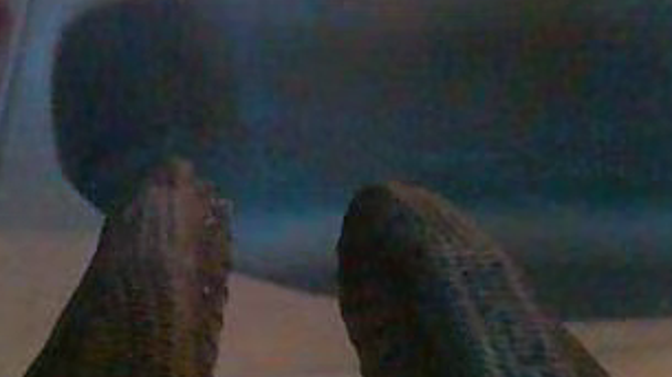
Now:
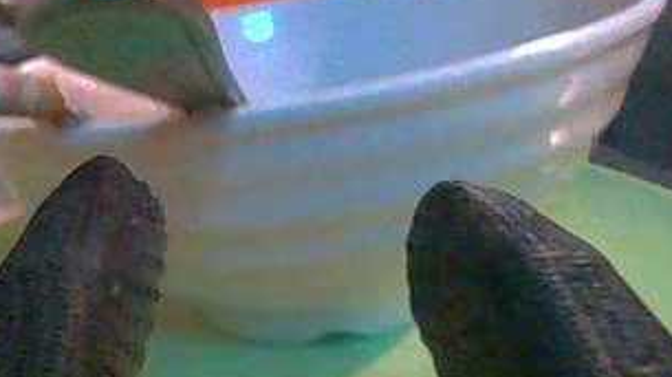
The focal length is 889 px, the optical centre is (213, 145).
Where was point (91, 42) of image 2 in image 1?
out of view
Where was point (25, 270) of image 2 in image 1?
on the gripper
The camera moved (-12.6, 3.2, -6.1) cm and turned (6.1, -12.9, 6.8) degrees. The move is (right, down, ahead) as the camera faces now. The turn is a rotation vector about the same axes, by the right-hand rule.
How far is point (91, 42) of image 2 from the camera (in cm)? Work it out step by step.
Same point in image 1: out of view, so can't triangulate
Estimated depth: about 12.1 cm
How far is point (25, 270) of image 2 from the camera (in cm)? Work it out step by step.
Same point in image 1: it moves with the camera, so can't triangulate
Estimated depth: about 7.8 cm
